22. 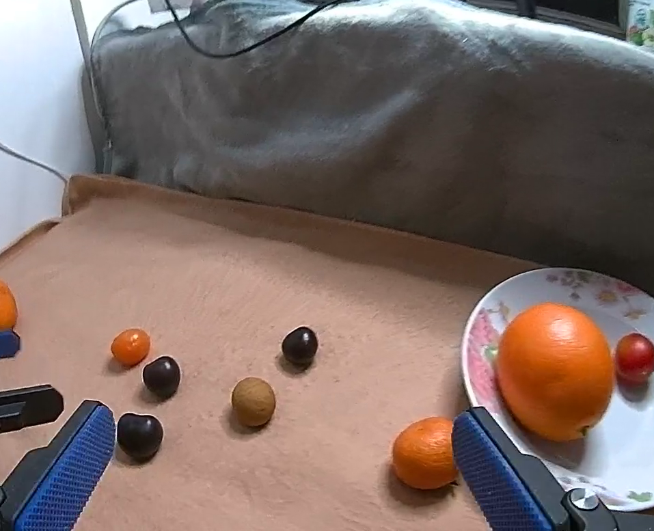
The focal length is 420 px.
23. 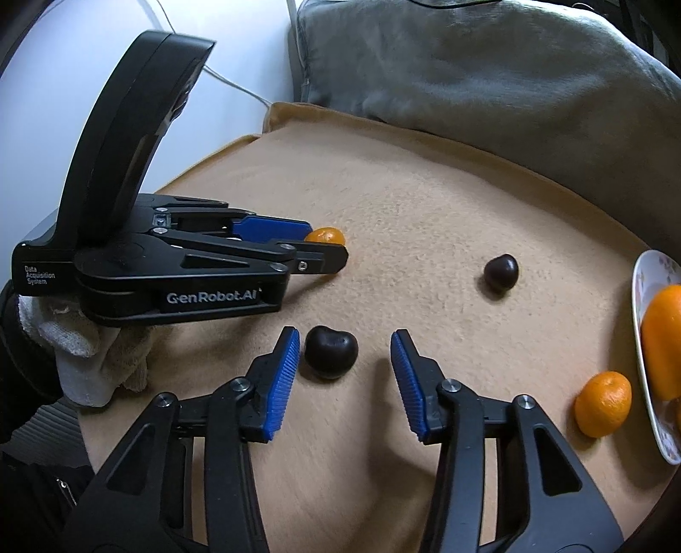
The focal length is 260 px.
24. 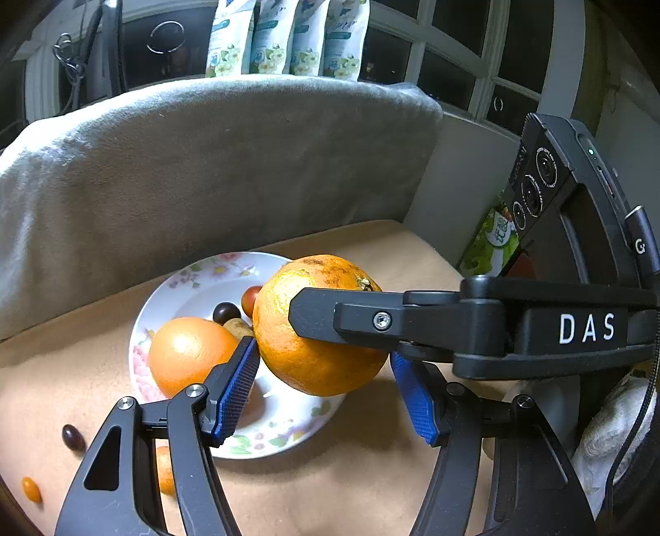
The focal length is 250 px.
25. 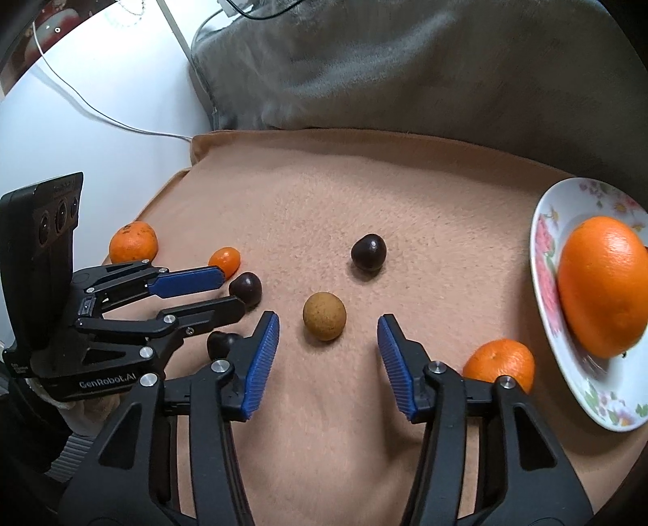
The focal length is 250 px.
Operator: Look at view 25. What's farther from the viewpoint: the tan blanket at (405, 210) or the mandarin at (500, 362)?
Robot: the tan blanket
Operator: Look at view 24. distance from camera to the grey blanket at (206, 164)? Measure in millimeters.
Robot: 176 mm
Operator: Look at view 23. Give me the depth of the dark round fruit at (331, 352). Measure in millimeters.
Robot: 117 mm
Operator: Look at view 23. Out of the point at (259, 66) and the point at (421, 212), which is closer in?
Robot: the point at (421, 212)
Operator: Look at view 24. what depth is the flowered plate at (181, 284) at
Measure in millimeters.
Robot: 204 mm
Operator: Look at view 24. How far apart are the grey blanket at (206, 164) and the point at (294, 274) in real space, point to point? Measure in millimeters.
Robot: 139 mm
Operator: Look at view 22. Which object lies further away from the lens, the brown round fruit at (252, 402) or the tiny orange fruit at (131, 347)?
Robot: the tiny orange fruit
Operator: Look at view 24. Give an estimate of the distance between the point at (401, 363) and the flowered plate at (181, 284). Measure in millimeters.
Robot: 196 mm
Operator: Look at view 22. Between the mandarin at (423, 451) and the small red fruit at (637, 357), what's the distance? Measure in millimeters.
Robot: 155 mm
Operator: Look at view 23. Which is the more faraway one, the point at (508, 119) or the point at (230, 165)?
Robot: the point at (230, 165)
